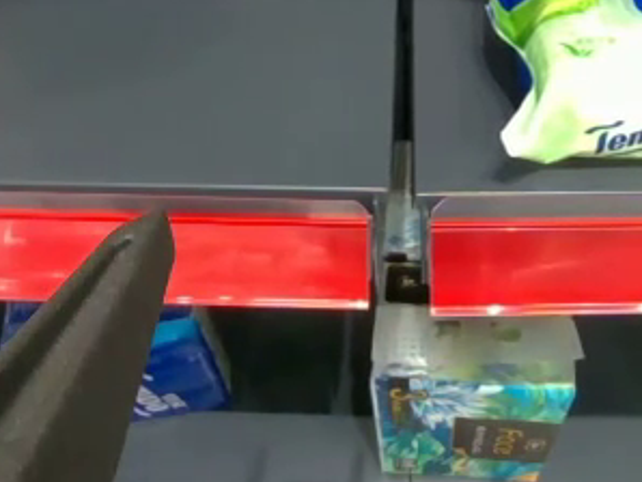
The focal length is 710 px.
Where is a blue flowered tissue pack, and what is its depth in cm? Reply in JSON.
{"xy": [472, 381], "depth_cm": 45.2}
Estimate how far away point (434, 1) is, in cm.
33.1
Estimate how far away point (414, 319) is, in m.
0.469
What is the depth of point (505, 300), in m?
0.276
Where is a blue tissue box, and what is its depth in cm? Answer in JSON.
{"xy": [184, 386], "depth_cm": 60.6}
